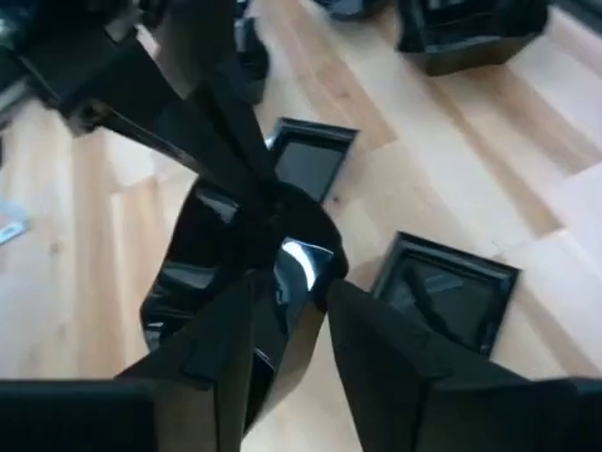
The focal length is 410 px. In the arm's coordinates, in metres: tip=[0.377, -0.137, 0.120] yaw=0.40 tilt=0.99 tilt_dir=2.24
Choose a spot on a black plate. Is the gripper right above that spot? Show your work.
Black plate: at (447, 286)
Going straight down, the gripper lands at: (370, 395)
Offset right in the image ≈ 0.049 m
Offset up in the image ≈ 0.050 m
Image right, in the arm's axes = (cos(yaw), sin(yaw)) = (cos(0.40), sin(0.40)) = (0.921, 0.389)
Image up, in the arm's axes = (-sin(yaw), cos(yaw)) = (-0.389, 0.921)
Move = offset right × image right + offset up × image up = 0.049 × (0.921, 0.389) + 0.050 × (-0.389, 0.921) = (0.026, 0.065) m
Goal = tip + move = (0.377, -0.137) + (0.026, 0.065) = (0.403, -0.072) m
Length of the move = √(0.026² + 0.065²) = 0.070 m
Lined up (within 0.02 m)? 0.070 ≥ 0.02, so no
